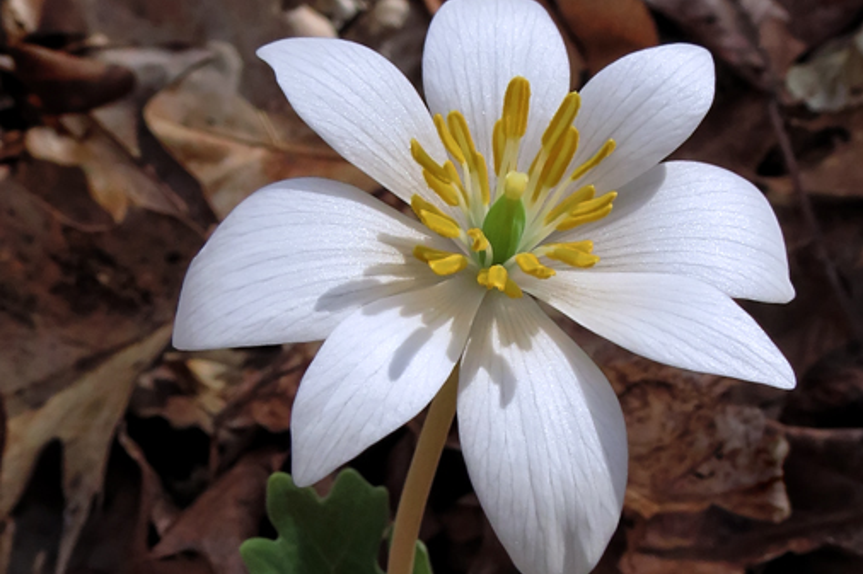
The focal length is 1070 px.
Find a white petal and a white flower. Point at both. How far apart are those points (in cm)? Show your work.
White petal: at (539, 441), depth ≈ 7.8 cm
White flower: at (497, 261), depth ≈ 9.0 cm
Difference across the image ≈ 1.5 cm
Depth difference = 9.0 - 7.8 = 1.2 cm
Distance = √(difference across the image² + depth difference²) = √(1.5² + 1.2²) = 1.9 cm
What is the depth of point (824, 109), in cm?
15.8
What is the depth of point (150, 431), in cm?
13.8
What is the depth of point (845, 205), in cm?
15.2
